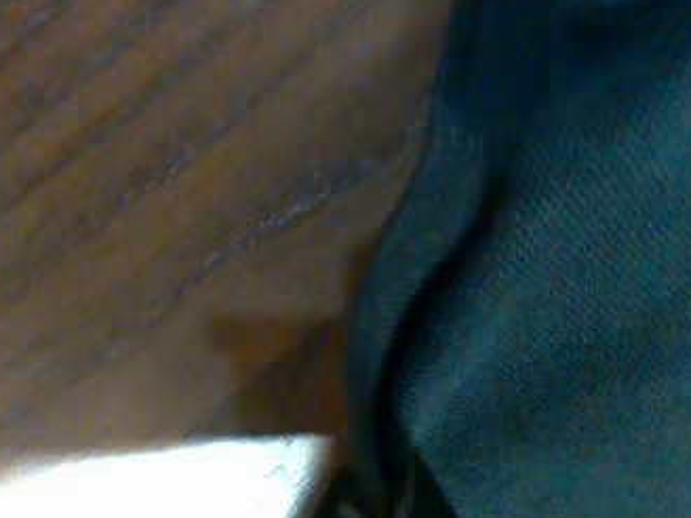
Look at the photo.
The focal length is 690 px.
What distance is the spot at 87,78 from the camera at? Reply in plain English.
About 8.7 centimeters.
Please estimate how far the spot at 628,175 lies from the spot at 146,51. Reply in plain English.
approx 6.6 centimeters
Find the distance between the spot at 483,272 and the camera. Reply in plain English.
9.6 centimeters.
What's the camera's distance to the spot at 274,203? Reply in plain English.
Depth: 9.7 centimeters.
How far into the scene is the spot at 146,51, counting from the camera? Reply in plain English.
About 8.8 centimeters from the camera.
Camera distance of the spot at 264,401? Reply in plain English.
10.6 centimeters or so.
